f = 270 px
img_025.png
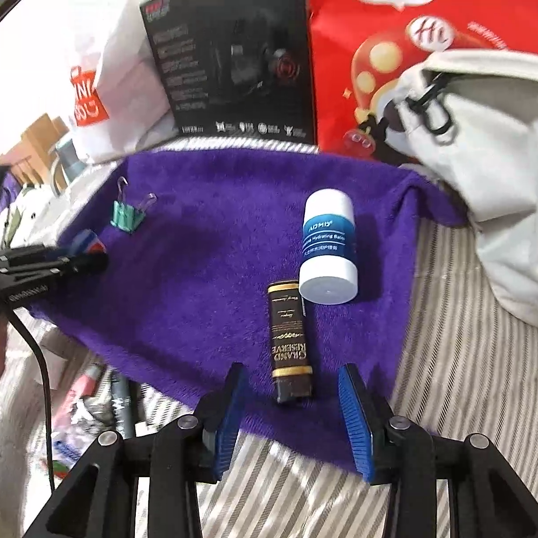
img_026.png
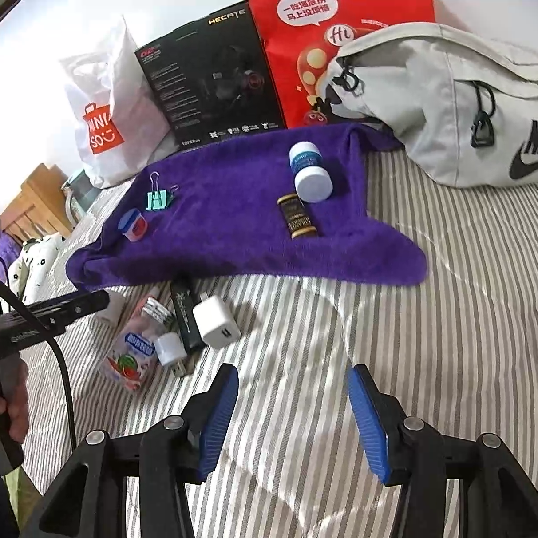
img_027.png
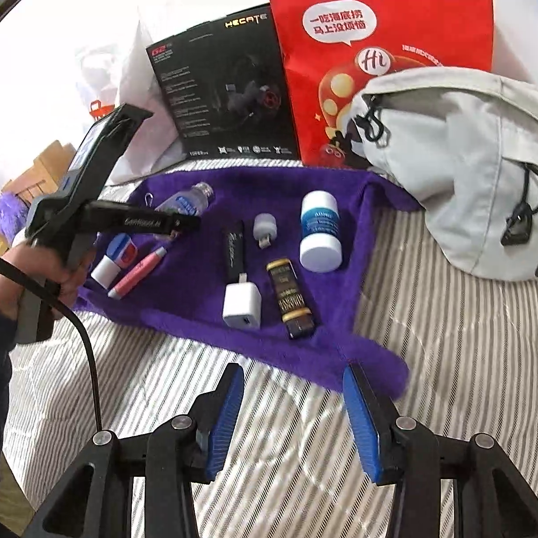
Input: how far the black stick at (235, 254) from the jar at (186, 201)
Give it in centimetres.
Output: 8.9
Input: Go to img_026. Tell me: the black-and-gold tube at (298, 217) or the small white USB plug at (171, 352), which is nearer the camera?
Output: small white USB plug
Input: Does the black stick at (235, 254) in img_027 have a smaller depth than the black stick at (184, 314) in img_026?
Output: no
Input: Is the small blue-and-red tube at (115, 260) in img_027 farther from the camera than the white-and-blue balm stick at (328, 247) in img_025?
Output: yes
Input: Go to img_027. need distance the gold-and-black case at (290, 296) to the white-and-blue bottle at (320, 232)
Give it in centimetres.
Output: 5.9
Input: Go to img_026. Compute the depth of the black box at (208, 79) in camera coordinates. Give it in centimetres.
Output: 30.1
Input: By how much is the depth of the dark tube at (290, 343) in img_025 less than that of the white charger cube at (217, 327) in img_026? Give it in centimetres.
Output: 3.2
